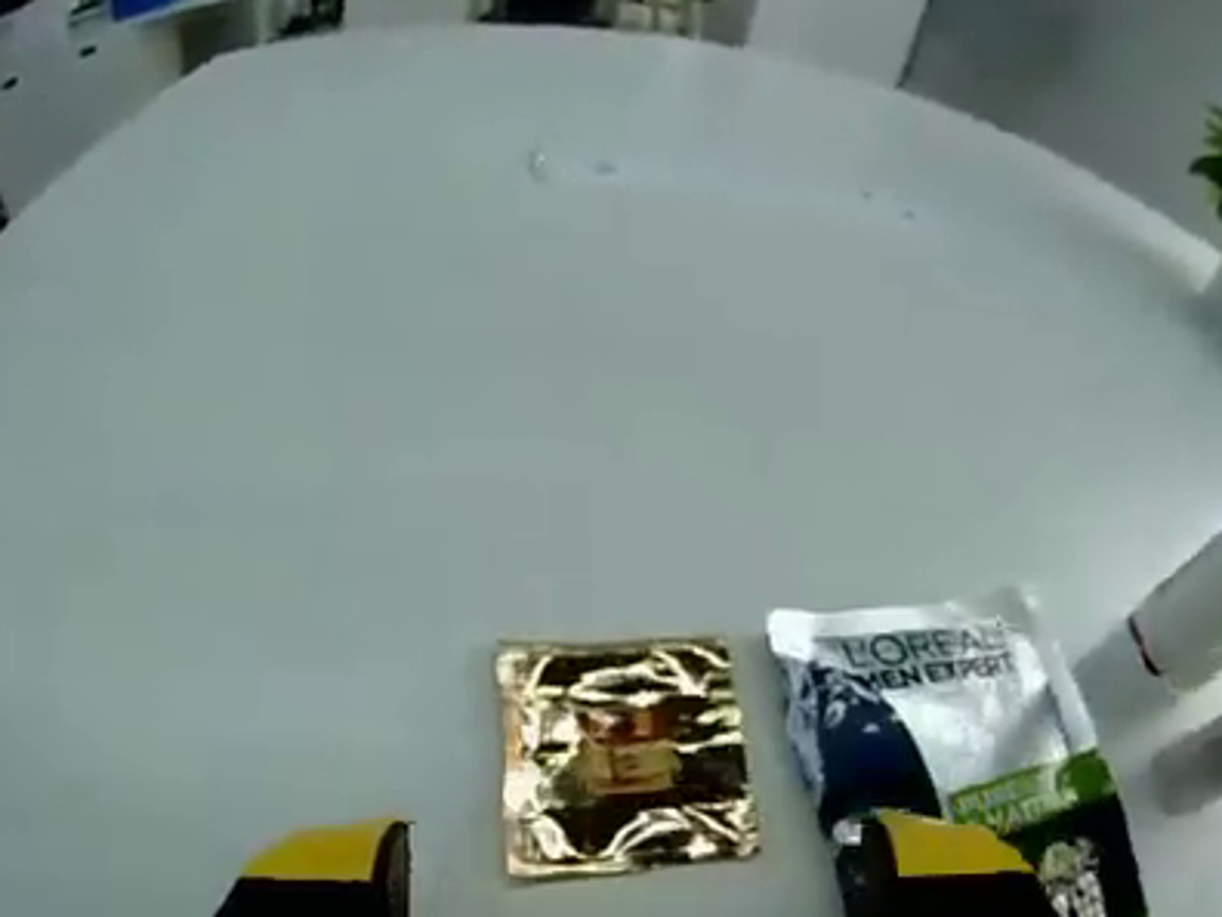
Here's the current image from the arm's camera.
### Hey, how wide's the small gold foil packet? Use a full sentence.
The small gold foil packet measures 62 mm across.

